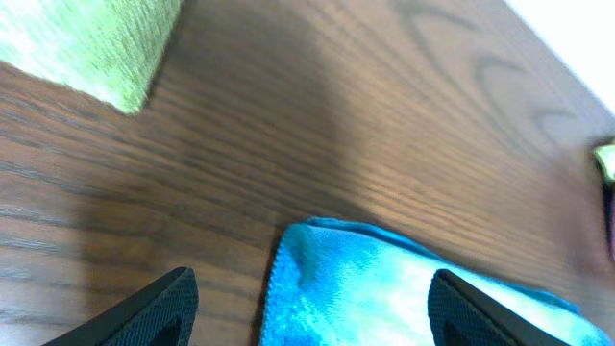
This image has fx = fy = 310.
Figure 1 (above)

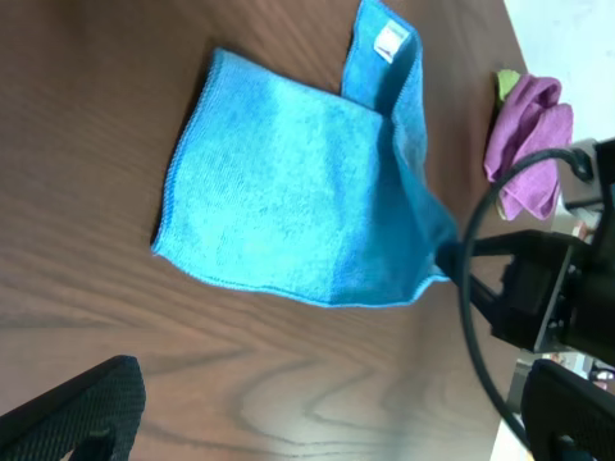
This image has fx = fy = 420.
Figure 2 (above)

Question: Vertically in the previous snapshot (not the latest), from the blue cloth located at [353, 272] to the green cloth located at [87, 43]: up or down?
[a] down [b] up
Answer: [b] up

